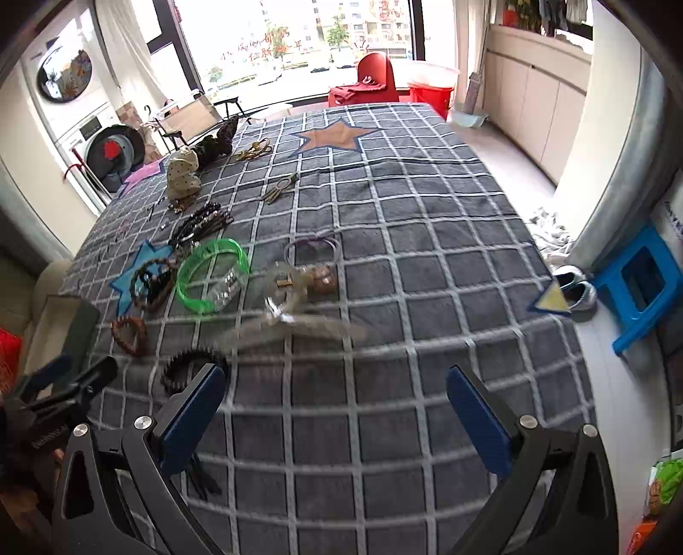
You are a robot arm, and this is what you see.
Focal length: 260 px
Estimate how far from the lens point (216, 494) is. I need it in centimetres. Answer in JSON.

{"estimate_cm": 12.9}

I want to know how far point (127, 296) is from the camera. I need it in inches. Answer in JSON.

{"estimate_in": 9.7}

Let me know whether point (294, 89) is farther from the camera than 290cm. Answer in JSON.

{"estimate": false}

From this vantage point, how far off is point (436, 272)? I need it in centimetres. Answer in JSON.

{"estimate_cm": 20.1}

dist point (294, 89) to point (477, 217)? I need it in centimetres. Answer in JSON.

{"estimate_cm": 209.9}

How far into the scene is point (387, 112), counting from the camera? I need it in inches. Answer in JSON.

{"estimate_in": 15.9}

